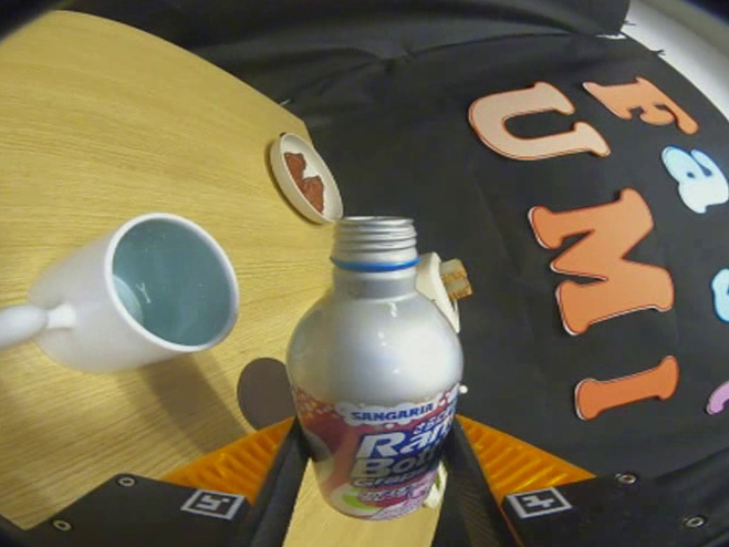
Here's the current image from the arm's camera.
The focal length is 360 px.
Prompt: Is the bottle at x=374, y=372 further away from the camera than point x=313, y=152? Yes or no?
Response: no

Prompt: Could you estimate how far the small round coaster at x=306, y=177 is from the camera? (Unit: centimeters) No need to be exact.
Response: 64 centimeters, roughly.

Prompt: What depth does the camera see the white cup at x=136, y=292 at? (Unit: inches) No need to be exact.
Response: It's roughly 8 inches from the lens.

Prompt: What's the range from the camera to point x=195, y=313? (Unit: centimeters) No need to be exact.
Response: Its depth is about 18 centimeters.

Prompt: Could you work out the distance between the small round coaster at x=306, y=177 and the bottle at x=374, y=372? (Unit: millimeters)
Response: 603 millimeters

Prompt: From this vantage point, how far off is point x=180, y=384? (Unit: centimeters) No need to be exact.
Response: 23 centimeters, roughly.

